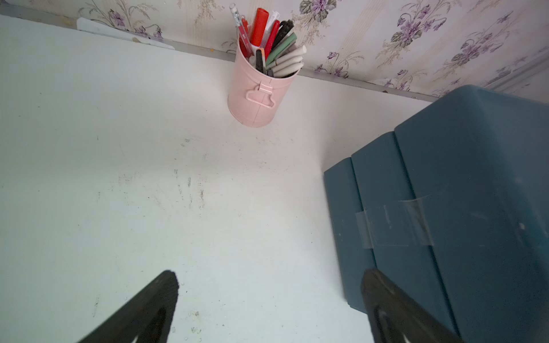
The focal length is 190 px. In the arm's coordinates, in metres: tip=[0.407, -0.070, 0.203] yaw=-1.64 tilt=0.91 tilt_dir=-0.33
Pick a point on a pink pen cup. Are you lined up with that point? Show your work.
Pink pen cup: at (256, 93)
Going straight down, the gripper lands at: (227, 263)
Gap right in the picture ≈ 0.014 m
Gap up in the picture ≈ 0.211 m
Picture right, in the arm's axes = (cos(yaw), sin(yaw)) = (cos(-1.64), sin(-1.64)) = (-0.069, -0.998)
Picture up, in the arm's axes = (-sin(yaw), cos(yaw)) = (0.998, -0.069)
Move = gap right * picture right + gap up * picture up = 0.014 * (-0.069, -0.998) + 0.211 * (0.998, -0.069) = (0.210, -0.029) m
Target = tip + move = (0.407, -0.070) + (0.210, -0.029) = (0.617, -0.099) m
Length of the move = sqrt(0.210^2 + (-0.029)^2) = 0.212 m
Lined up (within 0.02 m)? 0.212 >= 0.02, so no
